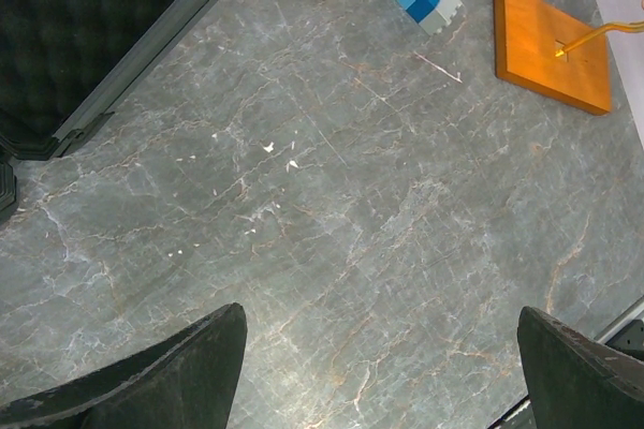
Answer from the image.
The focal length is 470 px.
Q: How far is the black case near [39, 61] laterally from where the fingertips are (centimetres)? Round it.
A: From here, 20 cm left.
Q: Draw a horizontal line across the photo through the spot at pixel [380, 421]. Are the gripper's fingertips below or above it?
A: In the photo, the gripper's fingertips are above the spot at pixel [380, 421].
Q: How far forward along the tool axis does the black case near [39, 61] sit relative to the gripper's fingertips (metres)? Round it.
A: Roughly 0.18 m ahead of the tips.
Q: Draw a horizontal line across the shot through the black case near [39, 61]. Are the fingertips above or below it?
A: In the shot, the fingertips are below the black case near [39, 61].
